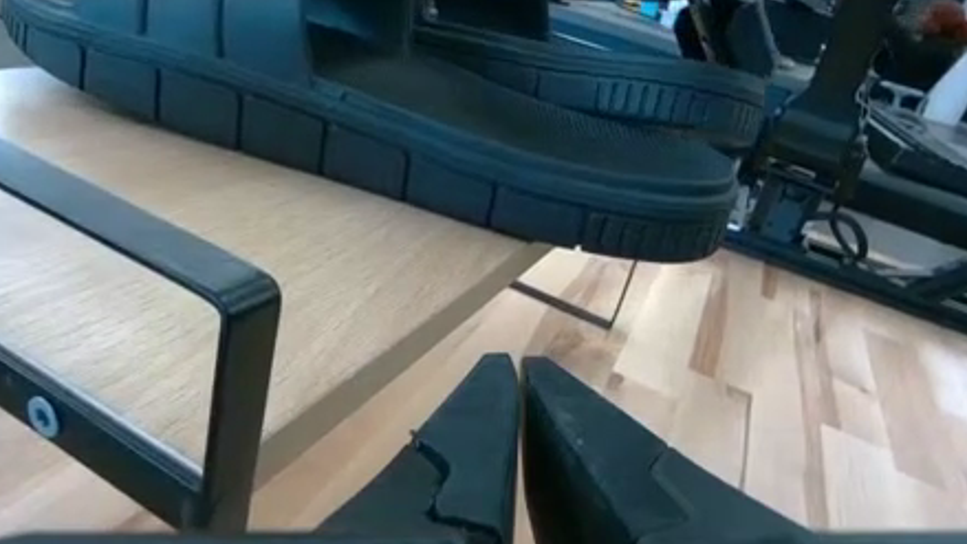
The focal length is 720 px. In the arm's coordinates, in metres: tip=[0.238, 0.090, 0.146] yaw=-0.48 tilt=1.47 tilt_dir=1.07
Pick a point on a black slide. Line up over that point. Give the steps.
Black slide: pixel (230, 25)
Where the gripper would land: below the image
Offset right in the image: about -0.086 m
Offset up in the image: about 0.139 m
Image right, in the arm's axes = (cos(yaw), sin(yaw)) = (cos(-0.48), sin(-0.48)) = (0.887, -0.462)
Image up, in the arm's axes = (-sin(yaw), cos(yaw)) = (0.462, 0.887)
Move = offset right * image right + offset up * image up = -0.086 * (0.887, -0.462) + 0.139 * (0.462, 0.887) = (-0.012, 0.163) m
New position = tip + move = (0.238, 0.090) + (-0.012, 0.163) = (0.226, 0.253) m
Distance to move = sqrt((-0.012)^2 + 0.163^2) = 0.163 m
Lined up before moving (within 0.02 m)? 0.163 >= 0.02, so no
